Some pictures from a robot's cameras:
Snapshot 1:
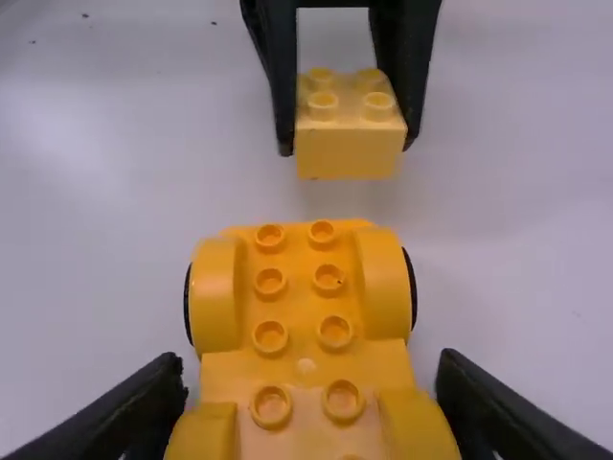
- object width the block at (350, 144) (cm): 3.2
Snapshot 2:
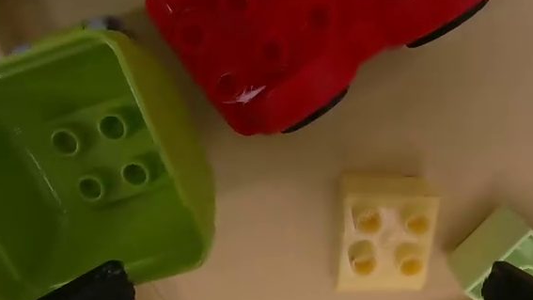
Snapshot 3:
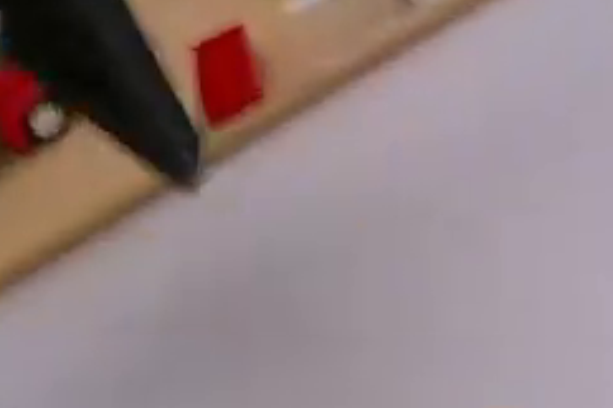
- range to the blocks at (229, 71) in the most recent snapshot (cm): 51.1
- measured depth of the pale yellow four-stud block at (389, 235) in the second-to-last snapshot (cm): 12.7
